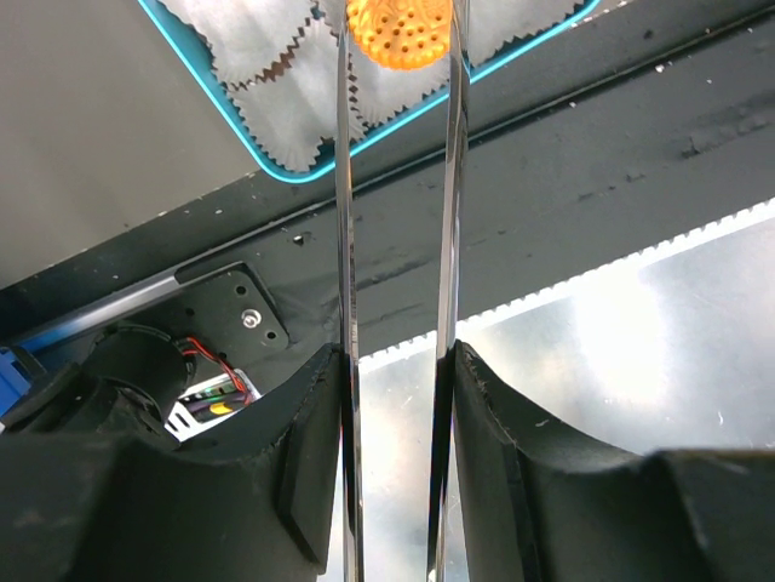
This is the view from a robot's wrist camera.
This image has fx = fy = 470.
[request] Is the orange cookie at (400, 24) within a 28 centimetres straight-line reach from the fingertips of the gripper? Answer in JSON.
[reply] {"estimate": true}
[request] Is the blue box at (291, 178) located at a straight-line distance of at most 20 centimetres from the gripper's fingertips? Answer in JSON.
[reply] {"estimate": true}
